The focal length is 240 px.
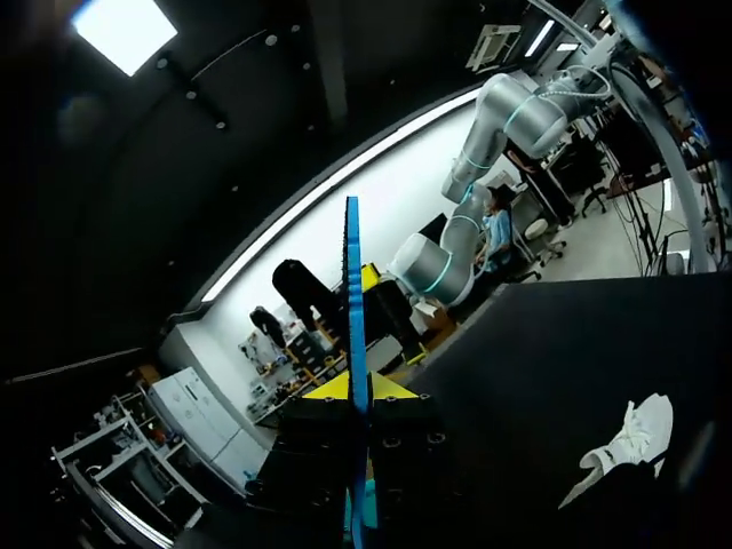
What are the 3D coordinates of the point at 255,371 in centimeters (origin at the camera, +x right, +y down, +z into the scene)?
(-166.1, 139.1, 326.3)

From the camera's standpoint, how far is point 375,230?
3243 mm

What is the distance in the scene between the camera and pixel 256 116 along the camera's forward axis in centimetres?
201.0

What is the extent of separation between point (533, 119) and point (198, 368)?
3.858 m

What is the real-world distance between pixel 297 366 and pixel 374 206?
7.625 ft

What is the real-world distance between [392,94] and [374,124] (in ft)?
2.326

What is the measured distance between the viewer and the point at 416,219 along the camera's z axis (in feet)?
10.569

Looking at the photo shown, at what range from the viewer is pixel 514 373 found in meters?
0.485

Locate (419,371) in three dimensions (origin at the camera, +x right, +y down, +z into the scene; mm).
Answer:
(225, 370, 920)

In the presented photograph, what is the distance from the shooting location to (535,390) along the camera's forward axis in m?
0.376

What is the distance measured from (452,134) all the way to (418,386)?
389.7 cm

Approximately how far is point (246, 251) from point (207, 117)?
5.854 feet

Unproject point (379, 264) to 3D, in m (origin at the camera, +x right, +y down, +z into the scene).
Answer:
(0.203, -0.209, 3.220)

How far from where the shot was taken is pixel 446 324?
2564 millimetres

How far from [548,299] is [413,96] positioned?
3.719 metres

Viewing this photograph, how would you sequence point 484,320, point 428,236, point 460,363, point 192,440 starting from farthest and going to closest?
1. point 428,236
2. point 192,440
3. point 484,320
4. point 460,363

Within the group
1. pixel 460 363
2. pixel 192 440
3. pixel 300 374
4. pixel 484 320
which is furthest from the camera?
pixel 300 374

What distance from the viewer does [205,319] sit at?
131.61 inches

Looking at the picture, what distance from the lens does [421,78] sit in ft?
9.407

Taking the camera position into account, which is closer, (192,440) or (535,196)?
(192,440)

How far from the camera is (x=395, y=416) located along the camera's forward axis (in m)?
0.075

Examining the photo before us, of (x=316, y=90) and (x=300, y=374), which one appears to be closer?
(x=316, y=90)
